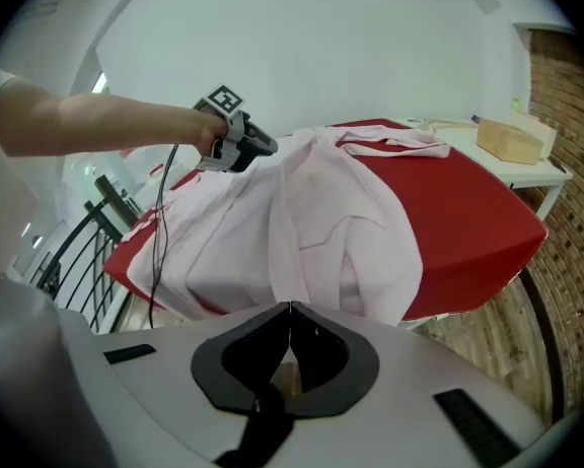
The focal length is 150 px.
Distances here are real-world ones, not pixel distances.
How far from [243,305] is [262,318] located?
12.1cm

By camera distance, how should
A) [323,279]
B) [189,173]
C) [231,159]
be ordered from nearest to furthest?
[323,279] < [231,159] < [189,173]

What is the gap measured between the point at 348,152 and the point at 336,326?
37.5cm

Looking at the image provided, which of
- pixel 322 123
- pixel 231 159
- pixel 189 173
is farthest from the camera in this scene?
pixel 189 173

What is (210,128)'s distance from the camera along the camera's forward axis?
8.31 inches

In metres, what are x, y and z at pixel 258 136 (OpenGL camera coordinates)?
(-0.071, 0.205, -0.284)

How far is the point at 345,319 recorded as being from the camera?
0.085m

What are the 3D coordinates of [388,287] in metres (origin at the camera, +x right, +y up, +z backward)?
(0.090, -0.050, -0.125)

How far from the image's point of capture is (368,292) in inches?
5.07

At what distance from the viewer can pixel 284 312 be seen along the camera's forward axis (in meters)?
0.097

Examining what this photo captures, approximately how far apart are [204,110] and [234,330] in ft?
1.069

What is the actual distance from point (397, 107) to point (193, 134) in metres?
0.894

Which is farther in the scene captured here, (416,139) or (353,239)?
(416,139)

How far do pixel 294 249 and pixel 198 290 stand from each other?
15.7 cm

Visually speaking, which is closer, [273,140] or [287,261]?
[287,261]

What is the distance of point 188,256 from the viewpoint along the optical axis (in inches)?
8.82

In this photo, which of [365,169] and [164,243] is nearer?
[365,169]

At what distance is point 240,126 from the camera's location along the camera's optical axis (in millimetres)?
234

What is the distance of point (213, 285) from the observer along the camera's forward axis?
18.5 centimetres

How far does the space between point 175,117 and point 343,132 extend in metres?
0.456

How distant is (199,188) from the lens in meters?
0.434

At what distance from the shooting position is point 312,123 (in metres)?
0.663

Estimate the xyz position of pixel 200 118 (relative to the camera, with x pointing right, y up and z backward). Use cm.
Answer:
(-15.1, 18.9, -19.0)
